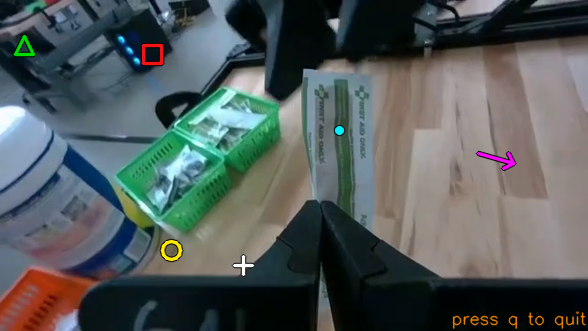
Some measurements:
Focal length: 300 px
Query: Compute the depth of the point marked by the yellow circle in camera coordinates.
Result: 0.38 m.
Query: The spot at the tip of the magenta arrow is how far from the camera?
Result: 0.33 m.
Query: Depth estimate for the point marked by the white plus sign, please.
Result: 0.34 m.
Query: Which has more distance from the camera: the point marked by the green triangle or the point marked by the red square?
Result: The point marked by the red square.
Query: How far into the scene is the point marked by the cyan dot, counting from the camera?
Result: 0.10 m.
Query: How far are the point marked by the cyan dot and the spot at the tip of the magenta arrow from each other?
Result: 0.32 m.
